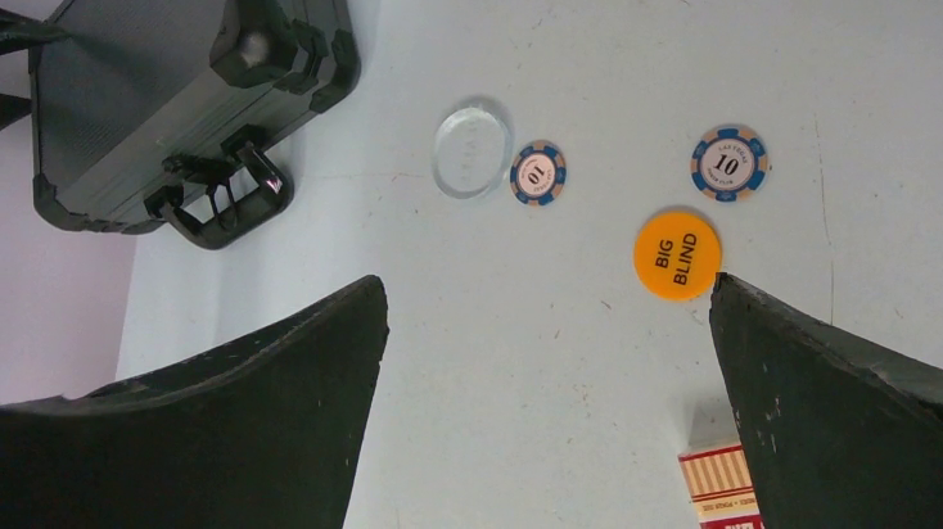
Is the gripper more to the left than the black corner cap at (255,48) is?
no
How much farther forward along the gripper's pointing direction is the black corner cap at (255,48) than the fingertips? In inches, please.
9.6 inches
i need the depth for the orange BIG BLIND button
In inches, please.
12.1 inches
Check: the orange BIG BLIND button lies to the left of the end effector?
no
